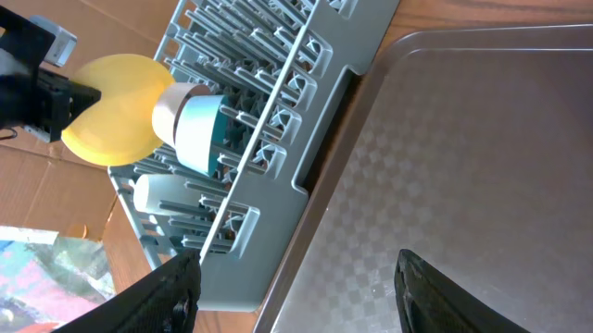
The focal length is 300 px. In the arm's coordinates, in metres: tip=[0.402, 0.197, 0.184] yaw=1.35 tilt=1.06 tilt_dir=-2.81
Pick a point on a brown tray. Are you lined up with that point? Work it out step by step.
Brown tray: pixel (464, 184)
Where the gripper would land, going straight down: (470, 286)
Error right in the picture ≈ 0.012 m
Error up in the picture ≈ 0.078 m
Picture right, in the arm's axes = (cos(yaw), sin(yaw)) = (cos(1.35), sin(1.35)) = (0.219, 0.976)
Picture up, in the arm's axes = (-sin(yaw), cos(yaw)) = (-0.976, 0.219)
Move = error right × picture right + error up × picture up = 0.012 × (0.219, 0.976) + 0.078 × (-0.976, 0.219) = (-0.073, 0.029) m
Goal = tip + move = (0.402, 0.197) + (-0.073, 0.029) = (0.329, 0.226) m
Distance to move = √((-0.073)² + 0.029²) = 0.079 m
Lined up (within 0.02 m)? 0.079 ≥ 0.02, so no
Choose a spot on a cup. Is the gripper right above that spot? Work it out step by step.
Cup: pixel (202, 123)
Where the gripper would land, going straight down: (470, 286)
Error right in the picture ≈ -0.239 m
Error up in the picture ≈ 0.192 m
Picture right, in the arm's axes = (cos(yaw), sin(yaw)) = (cos(1.35), sin(1.35)) = (0.219, 0.976)
Picture up, in the arm's axes = (-sin(yaw), cos(yaw)) = (-0.976, 0.219)
Move = error right × picture right + error up × picture up = -0.239 × (0.219, 0.976) + 0.192 × (-0.976, 0.219) = (-0.240, -0.191) m
Goal = tip + move = (0.402, 0.197) + (-0.240, -0.191) = (0.162, 0.006) m
Distance to move = √((-0.240)² + (-0.191)²) = 0.307 m
Lined up (within 0.02 m)? 0.307 ≥ 0.02, so no
